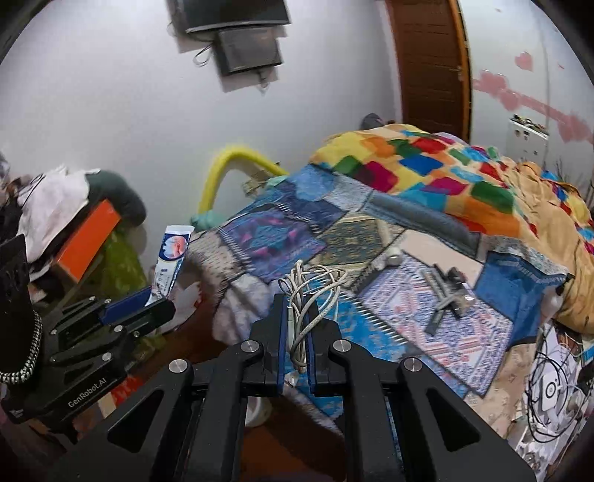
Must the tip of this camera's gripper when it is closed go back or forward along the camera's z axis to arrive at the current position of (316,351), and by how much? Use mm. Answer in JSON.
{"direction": "back", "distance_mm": 51}

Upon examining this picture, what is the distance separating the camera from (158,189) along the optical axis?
101.9cm

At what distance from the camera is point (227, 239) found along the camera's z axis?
0.587m

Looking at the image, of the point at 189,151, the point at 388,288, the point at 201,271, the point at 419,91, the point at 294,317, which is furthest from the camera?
the point at 419,91

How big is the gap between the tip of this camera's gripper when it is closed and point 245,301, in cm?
37.3

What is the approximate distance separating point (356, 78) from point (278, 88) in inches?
38.70

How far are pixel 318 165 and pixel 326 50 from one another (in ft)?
4.347

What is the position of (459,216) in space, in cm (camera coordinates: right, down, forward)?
(44.7, -7.8, 48.0)

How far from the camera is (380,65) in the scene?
5.933 feet

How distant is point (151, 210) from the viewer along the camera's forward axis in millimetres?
1029

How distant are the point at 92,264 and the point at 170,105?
0.834 meters

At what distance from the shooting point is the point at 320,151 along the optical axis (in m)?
0.883

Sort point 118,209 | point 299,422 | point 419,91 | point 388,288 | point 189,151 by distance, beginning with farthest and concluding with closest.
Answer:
point 419,91, point 189,151, point 118,209, point 299,422, point 388,288

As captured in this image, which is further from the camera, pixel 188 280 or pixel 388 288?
pixel 188 280

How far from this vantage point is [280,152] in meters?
1.473

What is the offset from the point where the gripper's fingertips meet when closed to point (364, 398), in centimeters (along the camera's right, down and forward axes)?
(2.0, 0.7, -7.7)

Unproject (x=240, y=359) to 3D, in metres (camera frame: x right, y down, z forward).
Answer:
(-0.016, 0.038, 0.069)

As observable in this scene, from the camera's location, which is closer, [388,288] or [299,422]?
[388,288]

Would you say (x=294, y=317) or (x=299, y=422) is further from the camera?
(x=299, y=422)

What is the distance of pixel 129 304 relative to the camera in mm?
148

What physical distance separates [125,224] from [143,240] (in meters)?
0.182

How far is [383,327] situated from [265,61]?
55.33 inches

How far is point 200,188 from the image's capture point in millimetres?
1186

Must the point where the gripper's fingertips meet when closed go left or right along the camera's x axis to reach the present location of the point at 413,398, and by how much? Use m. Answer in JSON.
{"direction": "right", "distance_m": 0.035}

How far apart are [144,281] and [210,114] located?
2.980 ft

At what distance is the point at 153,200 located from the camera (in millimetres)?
1016

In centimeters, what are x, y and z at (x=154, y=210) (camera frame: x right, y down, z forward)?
(-70.9, -18.7, 103.9)
